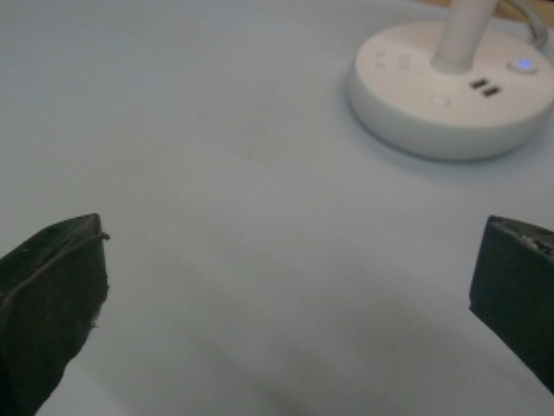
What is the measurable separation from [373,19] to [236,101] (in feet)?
0.527

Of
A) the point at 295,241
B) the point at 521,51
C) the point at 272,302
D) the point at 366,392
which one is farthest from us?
the point at 521,51

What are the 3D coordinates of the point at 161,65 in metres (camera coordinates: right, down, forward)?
(-0.095, -0.117, 0.302)

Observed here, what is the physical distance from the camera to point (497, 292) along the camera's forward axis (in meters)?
0.084

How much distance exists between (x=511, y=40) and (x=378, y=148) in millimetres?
116

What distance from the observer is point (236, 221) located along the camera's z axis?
0.203 metres

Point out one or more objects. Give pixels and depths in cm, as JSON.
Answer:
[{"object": "small blue-lit button", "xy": [525, 65], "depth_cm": 23.5}]

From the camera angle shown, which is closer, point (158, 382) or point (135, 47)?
point (158, 382)

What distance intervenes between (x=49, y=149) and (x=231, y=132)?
0.123m

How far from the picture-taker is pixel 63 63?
12.13 inches

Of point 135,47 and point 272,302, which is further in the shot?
point 135,47

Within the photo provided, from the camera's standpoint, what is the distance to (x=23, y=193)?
21.7cm

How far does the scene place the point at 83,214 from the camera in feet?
0.681

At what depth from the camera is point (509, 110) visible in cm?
21.1

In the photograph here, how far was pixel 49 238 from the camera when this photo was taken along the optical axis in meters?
0.072

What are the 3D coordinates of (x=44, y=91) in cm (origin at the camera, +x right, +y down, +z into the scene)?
(-18.4, -9.2, 28.3)

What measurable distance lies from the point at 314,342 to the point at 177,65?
243 millimetres

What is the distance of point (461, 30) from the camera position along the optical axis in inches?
8.48
